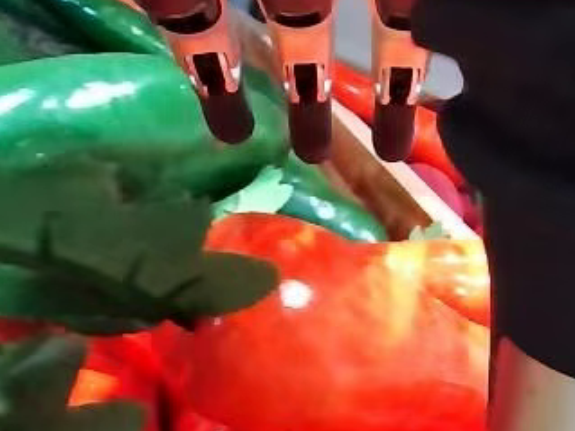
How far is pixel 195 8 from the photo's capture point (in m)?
0.118

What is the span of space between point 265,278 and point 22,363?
4.6cm

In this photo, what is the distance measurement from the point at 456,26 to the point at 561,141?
0.051ft

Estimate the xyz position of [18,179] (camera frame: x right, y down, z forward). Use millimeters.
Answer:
(-56, -7, 127)

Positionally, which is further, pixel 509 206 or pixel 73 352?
pixel 73 352

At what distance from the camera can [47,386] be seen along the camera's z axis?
4.07 inches

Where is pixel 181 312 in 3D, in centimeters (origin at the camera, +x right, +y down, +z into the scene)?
(-2.1, 2.0, 11.2)

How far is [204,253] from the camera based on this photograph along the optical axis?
11.7 cm

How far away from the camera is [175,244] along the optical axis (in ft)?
0.388

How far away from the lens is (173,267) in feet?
0.376

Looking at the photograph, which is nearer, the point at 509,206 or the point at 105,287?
the point at 509,206

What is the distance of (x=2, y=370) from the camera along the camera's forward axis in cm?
10.3

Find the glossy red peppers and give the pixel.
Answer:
(334, 341)

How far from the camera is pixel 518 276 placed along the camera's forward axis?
0.198 feet

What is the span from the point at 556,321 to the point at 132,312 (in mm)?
87

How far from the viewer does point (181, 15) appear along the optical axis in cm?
11.8
